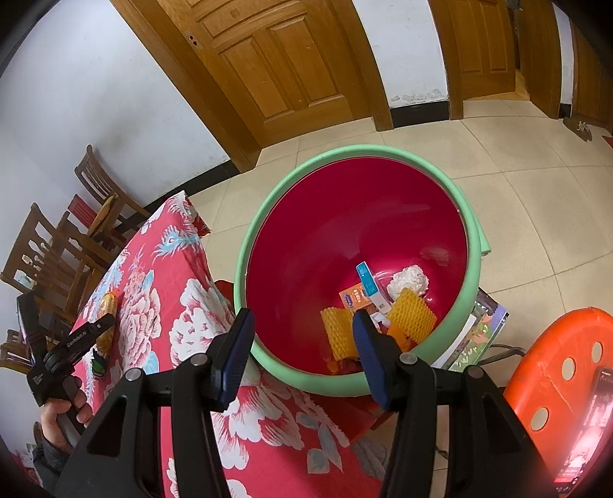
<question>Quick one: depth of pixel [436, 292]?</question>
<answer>I'd say 33.9 cm.</answer>
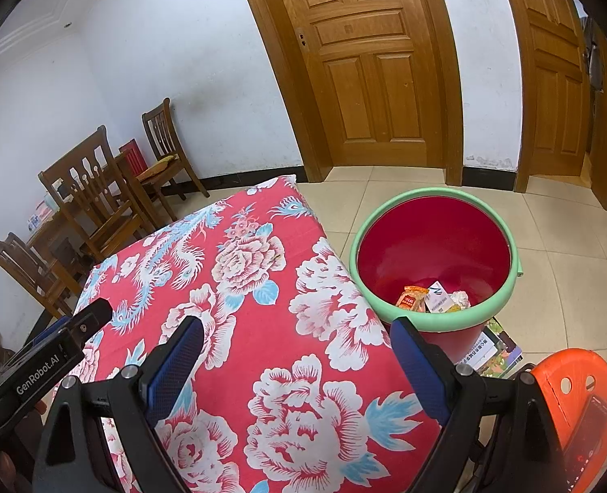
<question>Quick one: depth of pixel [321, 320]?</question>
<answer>I'd say 24.4 cm.</answer>
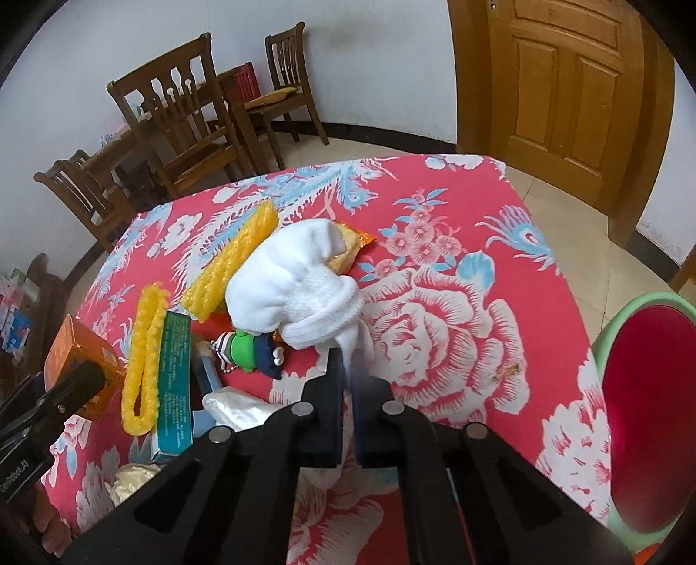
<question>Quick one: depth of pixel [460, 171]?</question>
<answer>I'd say 24.9 cm.</answer>
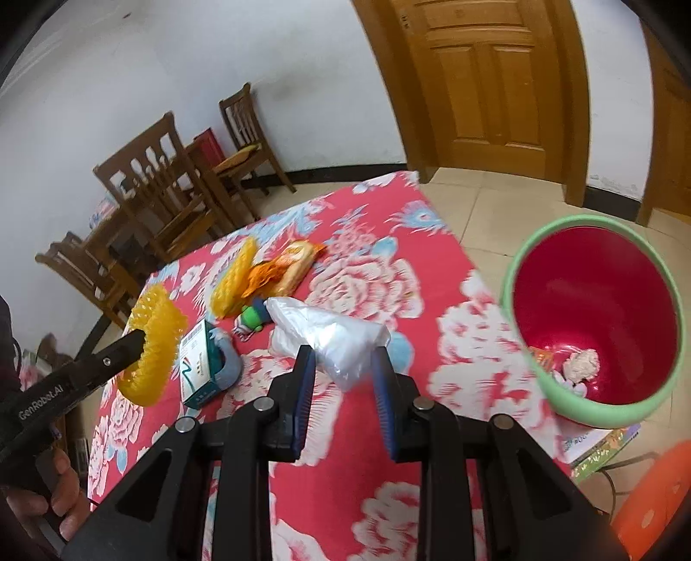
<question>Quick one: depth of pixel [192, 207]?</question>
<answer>I'd say 104.4 cm.</answer>
